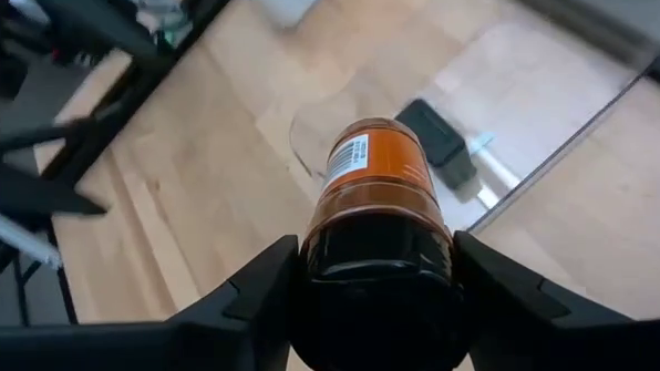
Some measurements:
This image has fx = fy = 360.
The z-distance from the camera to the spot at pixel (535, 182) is 12.3 in.
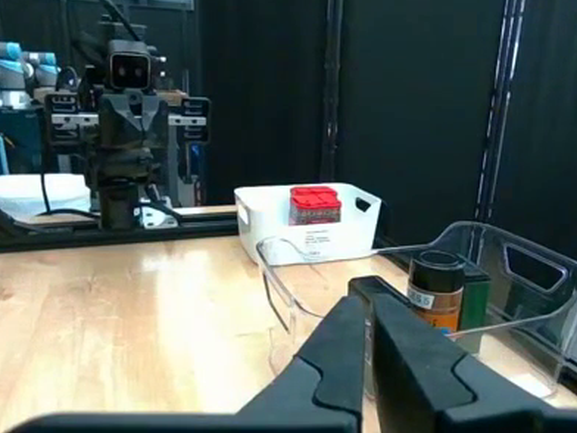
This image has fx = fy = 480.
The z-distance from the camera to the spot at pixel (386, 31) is 56.1 in.
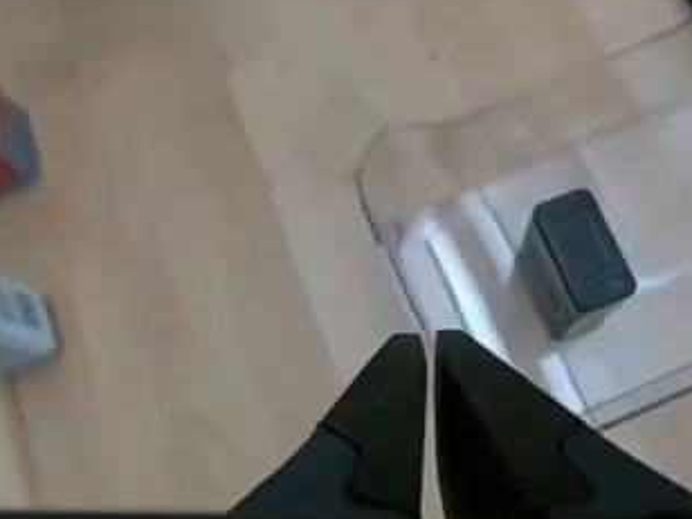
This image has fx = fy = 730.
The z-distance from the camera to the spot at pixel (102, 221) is 18.8 in.
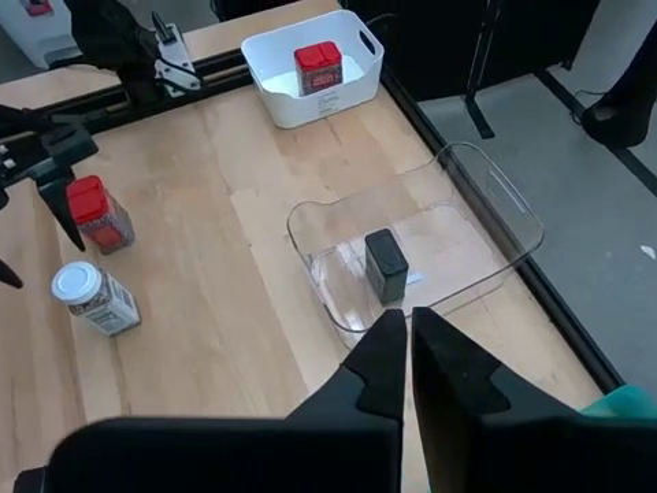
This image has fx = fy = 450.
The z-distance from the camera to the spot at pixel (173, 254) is 24.1 in.
